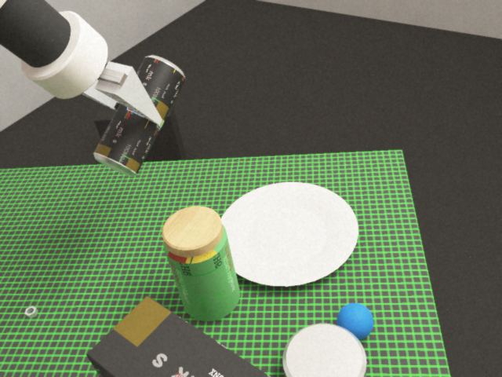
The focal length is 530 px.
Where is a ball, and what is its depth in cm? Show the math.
Pixel: (356, 320)
Edges: (341, 309), (371, 329)
Apparent size = sqrt((371 - 341)**2 + (329 - 309)**2) = 36 px
Physical size ~ 3.7 cm
Depth = focal length * physical size / apparent size = 530 * 3.7 / 36 = 54.5 cm
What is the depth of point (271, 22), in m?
3.382
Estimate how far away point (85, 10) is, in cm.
299.9
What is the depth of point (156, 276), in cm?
69.1
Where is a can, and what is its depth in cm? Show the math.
Pixel: (134, 127)
Edges: (113, 168), (168, 61)
Apparent size = sqrt((168 - 113)**2 + (168 - 61)**2) = 120 px
Physical size ~ 13.5 cm
Depth = focal length * physical size / apparent size = 530 * 13.5 / 120 = 59.6 cm
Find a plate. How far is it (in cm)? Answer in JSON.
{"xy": [289, 233], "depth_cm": 71.2}
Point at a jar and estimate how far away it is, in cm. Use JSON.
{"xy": [201, 262], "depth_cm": 55.4}
